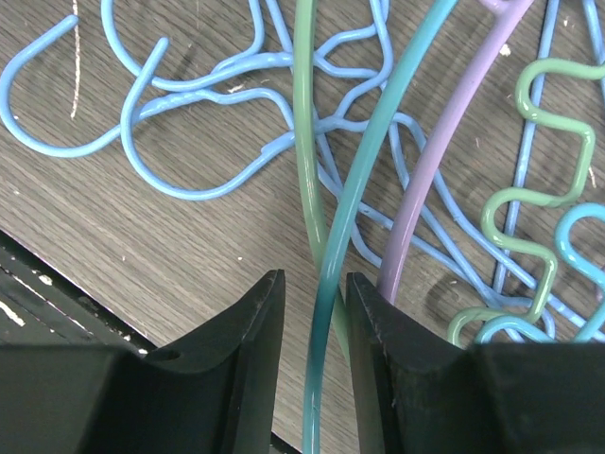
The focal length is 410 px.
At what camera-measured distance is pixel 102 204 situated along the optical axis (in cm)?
18.4

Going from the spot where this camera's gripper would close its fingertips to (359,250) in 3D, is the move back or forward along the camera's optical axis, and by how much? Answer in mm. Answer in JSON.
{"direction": "forward", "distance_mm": 22}

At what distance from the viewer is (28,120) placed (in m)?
0.183

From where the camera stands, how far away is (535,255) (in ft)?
0.546

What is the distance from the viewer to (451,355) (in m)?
0.074

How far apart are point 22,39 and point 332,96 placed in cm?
13.4

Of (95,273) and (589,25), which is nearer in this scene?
(589,25)

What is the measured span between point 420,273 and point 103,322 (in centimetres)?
14.5

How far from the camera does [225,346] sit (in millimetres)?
80

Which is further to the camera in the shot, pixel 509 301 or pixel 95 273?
pixel 95 273

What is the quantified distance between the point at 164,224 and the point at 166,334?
0.165ft

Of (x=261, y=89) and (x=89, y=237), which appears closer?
(x=261, y=89)

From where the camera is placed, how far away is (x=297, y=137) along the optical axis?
15.1 centimetres

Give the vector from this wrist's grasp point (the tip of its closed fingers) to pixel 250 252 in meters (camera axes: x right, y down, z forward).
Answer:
(-0.027, -0.009, 0.030)

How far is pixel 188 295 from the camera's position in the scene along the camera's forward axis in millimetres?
185

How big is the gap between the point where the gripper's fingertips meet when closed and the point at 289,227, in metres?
0.035

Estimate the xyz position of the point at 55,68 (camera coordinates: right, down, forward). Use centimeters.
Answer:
(-10.5, -6.7, 17.8)

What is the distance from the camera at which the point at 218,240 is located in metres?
0.180

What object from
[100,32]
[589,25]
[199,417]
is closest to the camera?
[199,417]

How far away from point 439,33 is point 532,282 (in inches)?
4.25

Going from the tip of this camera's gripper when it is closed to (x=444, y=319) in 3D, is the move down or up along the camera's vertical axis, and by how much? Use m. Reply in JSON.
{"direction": "down", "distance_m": 0.020}

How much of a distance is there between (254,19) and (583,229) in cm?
15.7

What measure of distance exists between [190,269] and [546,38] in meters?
0.174

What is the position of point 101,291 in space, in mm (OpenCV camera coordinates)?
(-91, 30, 189)

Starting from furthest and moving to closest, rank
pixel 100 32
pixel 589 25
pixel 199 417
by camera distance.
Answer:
pixel 100 32, pixel 589 25, pixel 199 417

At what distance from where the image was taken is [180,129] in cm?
17.6

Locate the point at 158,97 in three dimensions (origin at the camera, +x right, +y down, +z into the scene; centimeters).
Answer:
(-5.9, -5.3, 17.1)
